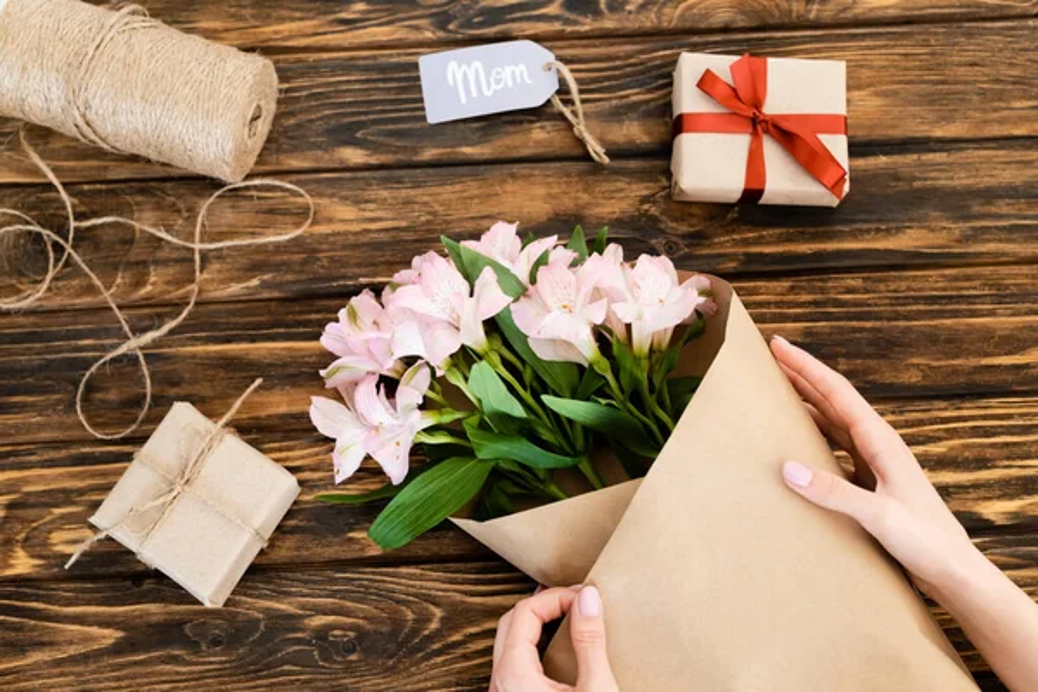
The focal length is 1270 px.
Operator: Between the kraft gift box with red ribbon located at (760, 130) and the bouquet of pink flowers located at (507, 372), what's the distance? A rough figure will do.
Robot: approximately 261 mm
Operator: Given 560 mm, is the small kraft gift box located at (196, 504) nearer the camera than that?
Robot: no
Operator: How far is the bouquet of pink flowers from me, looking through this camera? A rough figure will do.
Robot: approximately 731 mm
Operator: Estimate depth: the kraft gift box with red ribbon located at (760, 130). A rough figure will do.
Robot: approximately 851 mm
